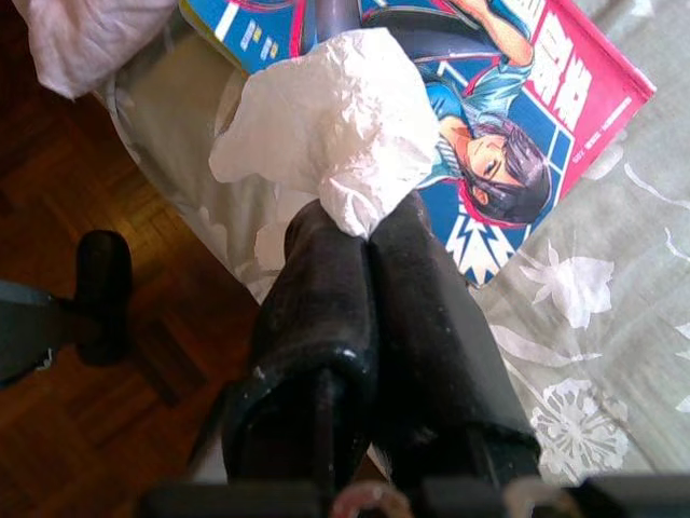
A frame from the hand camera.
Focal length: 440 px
Could you work out the distance between the comic book at pixel column 507, row 119 and the crumpled white tissue at pixel column 328, row 125?
16.4 cm.

Could you work out the distance between the spot at pixel column 484, row 295 and the spot at pixel column 69, row 36?
25.6 cm.

Could you work out the distance between the spot at pixel column 538, row 377 and the spot at pixel column 644, row 332?
6.5 cm.

Could you work out the distance between the spot at pixel column 594, row 177 and the spot at pixel column 656, row 369?
11.7 cm.

If I'm looking through this camera, how far away is the crumpled white tissue at pixel column 328, row 125?
8.0 cm.

Give the depth of the spot at pixel column 644, row 332 relative to the camera.
24.2 cm.

Which one is closer to the lens, the spot at pixel column 189, row 134 or the comic book at pixel column 507, row 119, in this image?
The comic book at pixel column 507, row 119.

